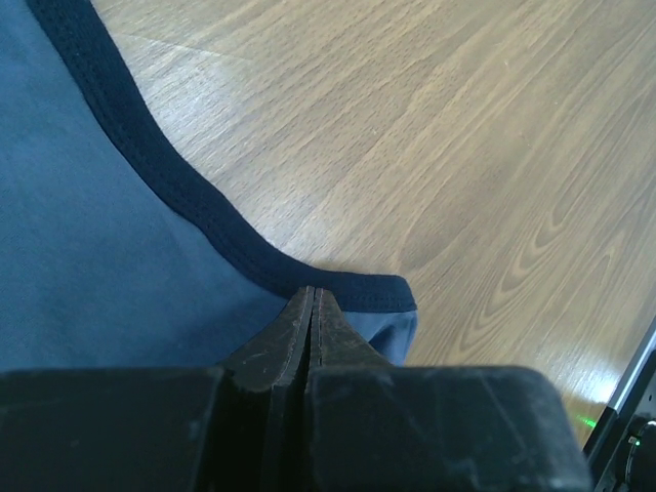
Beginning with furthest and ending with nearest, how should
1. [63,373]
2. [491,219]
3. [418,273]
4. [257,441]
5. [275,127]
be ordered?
[491,219] > [418,273] > [275,127] > [257,441] > [63,373]

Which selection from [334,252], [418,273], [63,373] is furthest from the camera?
[418,273]

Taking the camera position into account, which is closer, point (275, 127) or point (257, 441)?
point (257, 441)

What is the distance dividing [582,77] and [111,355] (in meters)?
0.32

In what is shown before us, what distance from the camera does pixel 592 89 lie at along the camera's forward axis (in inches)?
10.91

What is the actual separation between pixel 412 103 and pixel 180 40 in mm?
105

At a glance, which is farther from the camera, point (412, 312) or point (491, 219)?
point (491, 219)

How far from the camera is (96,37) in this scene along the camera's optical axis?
11.7cm

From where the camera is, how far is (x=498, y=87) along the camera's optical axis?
0.22 m

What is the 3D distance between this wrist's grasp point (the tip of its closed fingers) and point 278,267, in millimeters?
19

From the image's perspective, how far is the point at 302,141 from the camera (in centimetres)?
16.0

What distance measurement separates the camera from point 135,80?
0.13 meters

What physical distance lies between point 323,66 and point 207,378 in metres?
0.15

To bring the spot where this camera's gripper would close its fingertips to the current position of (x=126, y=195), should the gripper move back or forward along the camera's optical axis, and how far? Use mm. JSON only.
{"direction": "back", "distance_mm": 23}

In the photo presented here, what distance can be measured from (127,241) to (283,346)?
0.07m

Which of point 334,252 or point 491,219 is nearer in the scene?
point 334,252

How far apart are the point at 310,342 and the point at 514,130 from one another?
20.1cm

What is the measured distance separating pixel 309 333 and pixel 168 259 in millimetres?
64

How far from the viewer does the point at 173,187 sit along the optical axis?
0.13 meters

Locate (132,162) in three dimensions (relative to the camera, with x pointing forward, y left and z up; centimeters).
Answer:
(12.6, 6.3, 2.8)

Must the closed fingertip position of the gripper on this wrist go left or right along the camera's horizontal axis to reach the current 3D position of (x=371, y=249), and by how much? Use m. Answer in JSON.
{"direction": "right", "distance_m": 0.025}

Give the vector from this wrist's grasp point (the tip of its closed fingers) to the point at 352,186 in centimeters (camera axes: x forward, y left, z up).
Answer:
(2.5, -1.5, 4.5)

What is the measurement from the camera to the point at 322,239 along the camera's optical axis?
0.556ft

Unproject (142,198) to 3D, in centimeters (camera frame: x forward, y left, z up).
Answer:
(12.9, 6.1, 1.7)

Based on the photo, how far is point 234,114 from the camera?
0.14 meters

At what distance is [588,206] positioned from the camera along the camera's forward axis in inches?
11.42

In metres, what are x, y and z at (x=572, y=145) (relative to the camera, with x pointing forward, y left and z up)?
(0.270, -0.164, 0.072)
